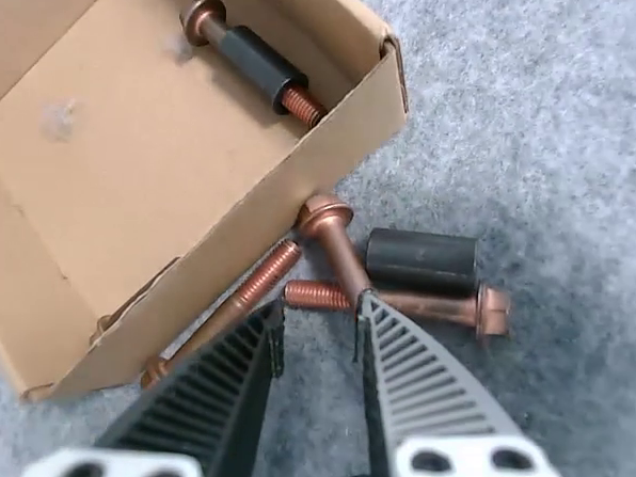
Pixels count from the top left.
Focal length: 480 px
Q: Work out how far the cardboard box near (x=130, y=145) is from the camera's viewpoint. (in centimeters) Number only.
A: 20.5
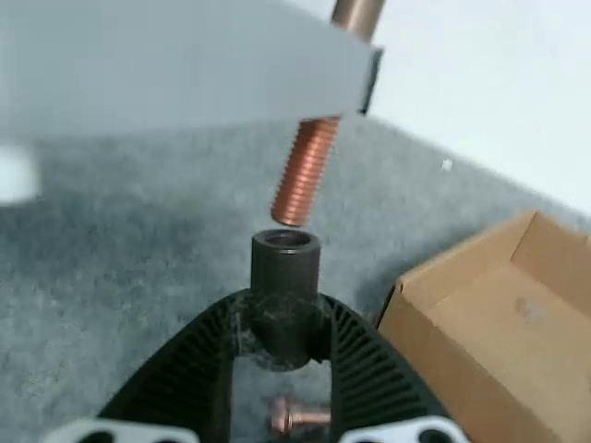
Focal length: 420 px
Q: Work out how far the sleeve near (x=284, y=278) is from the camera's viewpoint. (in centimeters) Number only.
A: 10.1
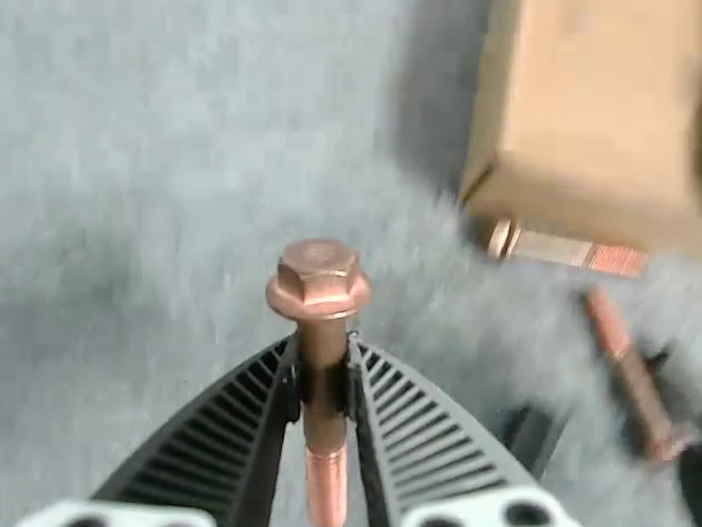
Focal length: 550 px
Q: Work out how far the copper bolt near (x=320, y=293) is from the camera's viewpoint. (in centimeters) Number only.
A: 10.8
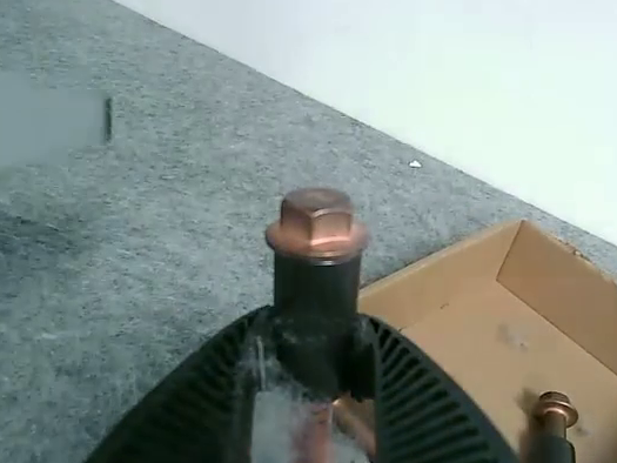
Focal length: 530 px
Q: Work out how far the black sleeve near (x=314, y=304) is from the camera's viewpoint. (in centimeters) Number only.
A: 10.7
